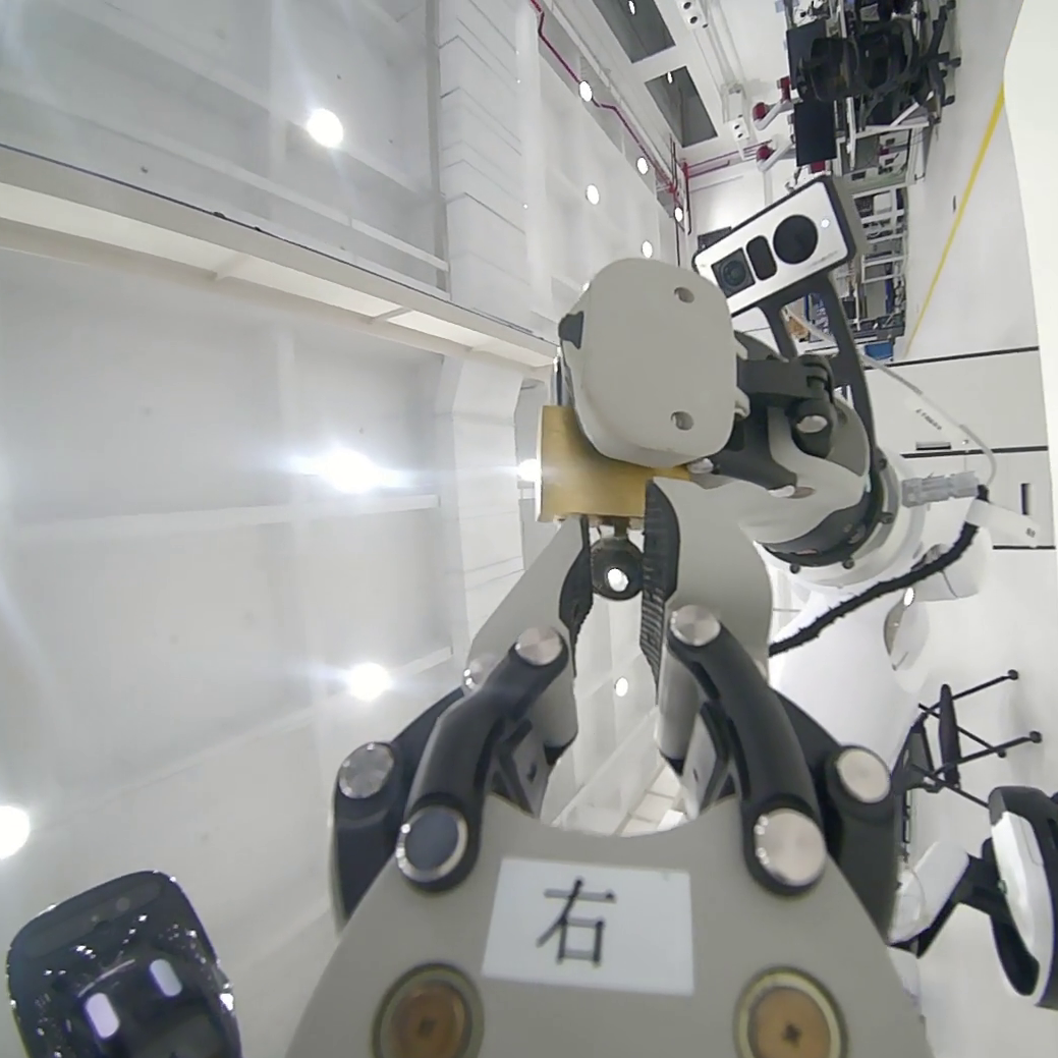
Estimate the actual length of the white label at (564,924). In centimetres, please. -> approximately 2.2 cm
Give me the depth of the white label at (564,924). In centimetres, please. -> approximately 5.1 cm
